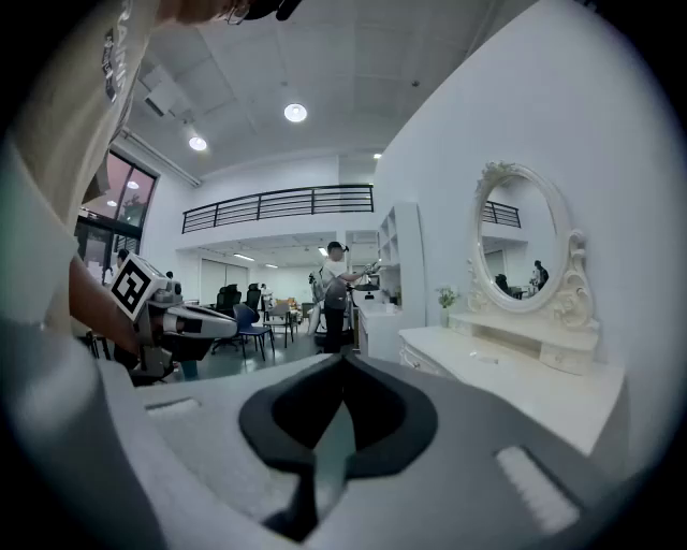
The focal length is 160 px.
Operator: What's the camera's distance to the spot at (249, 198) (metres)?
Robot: about 4.303 metres
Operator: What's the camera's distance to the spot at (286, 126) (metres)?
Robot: about 3.576 metres
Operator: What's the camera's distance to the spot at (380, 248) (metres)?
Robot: about 2.364 metres
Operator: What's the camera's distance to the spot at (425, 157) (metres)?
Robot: about 1.265 metres
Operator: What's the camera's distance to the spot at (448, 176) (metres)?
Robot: about 0.996 metres
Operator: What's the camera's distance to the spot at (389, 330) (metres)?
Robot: about 1.498 metres
